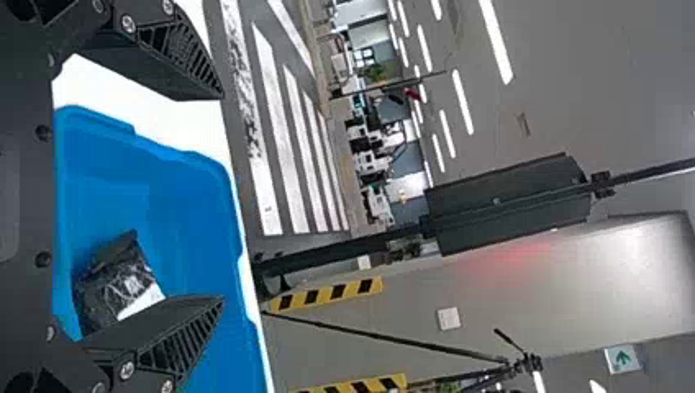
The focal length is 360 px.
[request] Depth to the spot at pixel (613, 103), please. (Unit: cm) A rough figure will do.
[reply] Roughly 263 cm from the viewpoint.
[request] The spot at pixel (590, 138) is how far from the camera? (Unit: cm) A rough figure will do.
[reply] The depth is 302 cm.
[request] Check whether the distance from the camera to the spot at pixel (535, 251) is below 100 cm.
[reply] No.
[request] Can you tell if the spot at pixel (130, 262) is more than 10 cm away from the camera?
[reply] Yes.
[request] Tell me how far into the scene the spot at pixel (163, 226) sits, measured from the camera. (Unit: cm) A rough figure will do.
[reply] Close to 42 cm.
